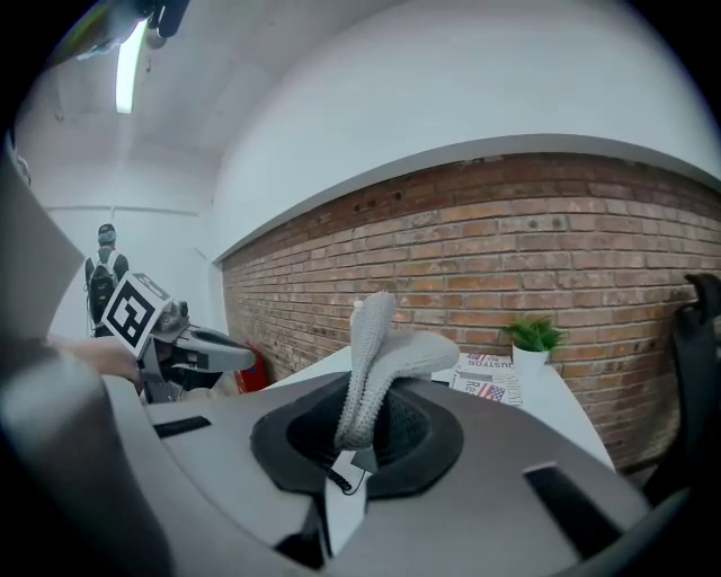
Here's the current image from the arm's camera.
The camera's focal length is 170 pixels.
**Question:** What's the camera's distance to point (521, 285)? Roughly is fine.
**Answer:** 16 inches.

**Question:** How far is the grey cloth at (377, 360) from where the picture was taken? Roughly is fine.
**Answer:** 3 inches.

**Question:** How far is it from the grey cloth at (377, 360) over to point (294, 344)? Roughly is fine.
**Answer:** 44 inches.

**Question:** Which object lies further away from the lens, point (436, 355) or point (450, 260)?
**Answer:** Point (450, 260).

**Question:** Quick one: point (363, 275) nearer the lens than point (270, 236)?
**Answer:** Yes.

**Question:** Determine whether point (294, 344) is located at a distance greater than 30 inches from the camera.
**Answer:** Yes.

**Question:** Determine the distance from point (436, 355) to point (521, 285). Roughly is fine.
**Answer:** 22 inches.

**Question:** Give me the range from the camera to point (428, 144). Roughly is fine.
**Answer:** 16 inches.

